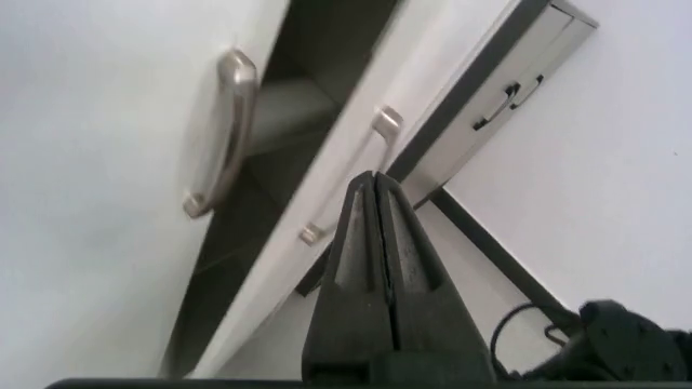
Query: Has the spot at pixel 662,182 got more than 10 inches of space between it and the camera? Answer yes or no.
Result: yes
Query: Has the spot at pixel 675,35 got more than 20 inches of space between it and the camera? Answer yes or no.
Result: yes
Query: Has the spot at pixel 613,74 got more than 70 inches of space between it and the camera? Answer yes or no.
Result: no
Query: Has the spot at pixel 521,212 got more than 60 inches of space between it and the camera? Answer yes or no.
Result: no
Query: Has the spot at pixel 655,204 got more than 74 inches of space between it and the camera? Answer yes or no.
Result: no
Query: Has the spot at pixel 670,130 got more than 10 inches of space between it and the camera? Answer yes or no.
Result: yes
